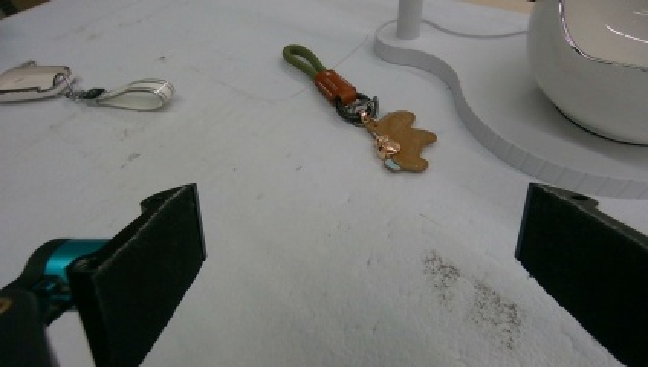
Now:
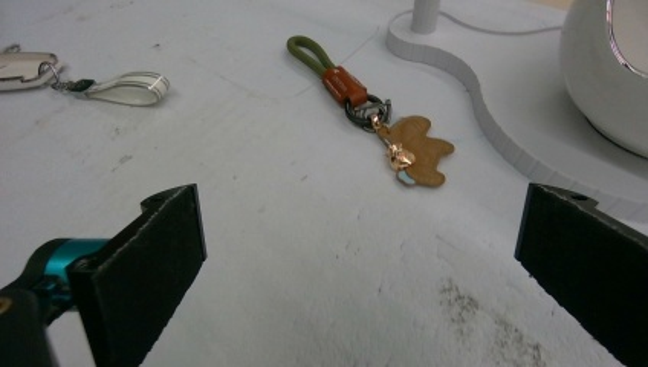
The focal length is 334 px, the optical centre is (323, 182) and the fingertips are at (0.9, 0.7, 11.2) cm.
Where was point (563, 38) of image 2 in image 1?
[528, 38]
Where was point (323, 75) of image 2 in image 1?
[315, 78]
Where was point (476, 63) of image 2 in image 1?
[456, 63]
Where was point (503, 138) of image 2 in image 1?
[482, 127]
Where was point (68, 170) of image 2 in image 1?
[80, 168]
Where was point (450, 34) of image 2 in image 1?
[432, 39]
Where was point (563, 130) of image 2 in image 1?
[534, 118]
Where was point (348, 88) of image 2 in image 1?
[339, 88]
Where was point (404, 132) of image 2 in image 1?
[390, 125]
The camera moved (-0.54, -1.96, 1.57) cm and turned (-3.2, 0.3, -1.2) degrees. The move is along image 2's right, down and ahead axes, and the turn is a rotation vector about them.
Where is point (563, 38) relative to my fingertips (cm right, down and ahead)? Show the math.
Same point in image 1: (528, 38)
Lens distortion: small
Without the rotation = (528, 38) rotated by (3.2, -0.3, 1.2) degrees = (534, 20)
Parallax in x = 534 - 563 = -29 px
Pixels from centre = 534 - 323 = 211 px
Depth = (focal length × move right - pixels from centre × move ahead) / parallax = (334 × (-0.54) - 211 × 1.57) / (-29) = (-180.36 - 331.27) / (-29) = -511.63 / (-29) = 17.6 cm
Right of the camera ≈ 12.8 cm
Down from the camera ≈ -7.7 cm
From the fingertips = (right, down, depth) - fingertips = (12.8, -7.7, 17.6) - (0.9, 0.7, 11.2) = (11.9, -8.4, 6.4) cm
Would the fingertips close on that exact spot? no
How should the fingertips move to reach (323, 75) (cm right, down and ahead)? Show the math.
Same point in image 1: (315, 78)
Lens distortion: small
Without the rotation = (315, 78) rotated by (3.2, -0.3, 1.2) degrees = (315, 57)
Parallax in y = 57 - 75 = -18 px
Pixels from centre = 57 - 182 = -125 px
Depth = (focal length × move down - pixels from centre × move ahead) / parallax = (334 × (-1.96) - (-125) × 1.57) / (-18) = (-654.64 - (-196.25)) / (-18) = -458.39 / (-18) = 25.5 cm
Right of the camera = (x - centre x) × depth / focal length = (323 - 323) × 25.5 / 334 = 0.0 cm
Down from the camera = (y - centre y) × depth / focal length = (75 - 182) × 25.5 / 334 = -8.2 cm
From the fingertips = (right, down, depth) - fingertips = (0.0, -8.2, 25.5) - (0.9, 0.7, 11.2) = (-0.9, -8.9, 14.3) cm
Would the fingertips close on that exact spot? no
